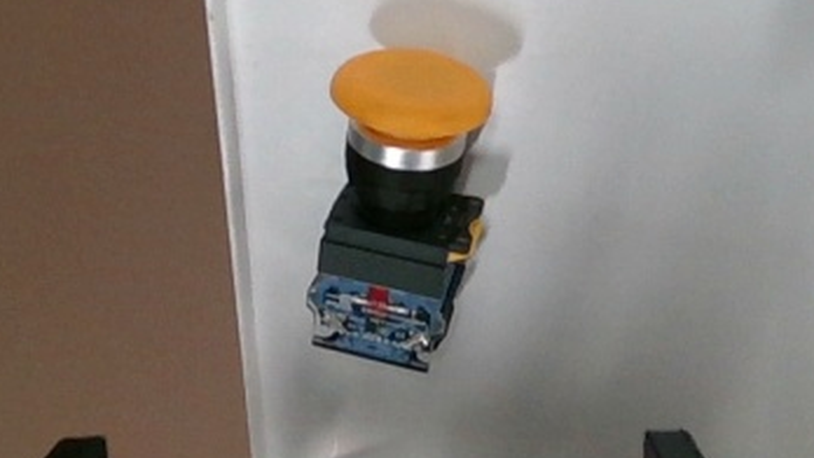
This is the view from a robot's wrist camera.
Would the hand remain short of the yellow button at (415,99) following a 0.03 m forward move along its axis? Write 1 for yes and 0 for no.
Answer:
1
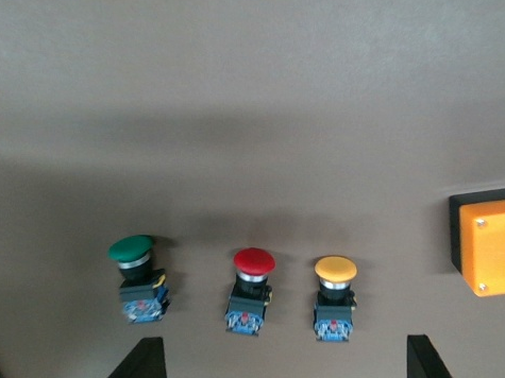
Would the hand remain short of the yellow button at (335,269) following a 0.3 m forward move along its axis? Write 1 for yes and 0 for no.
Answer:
0
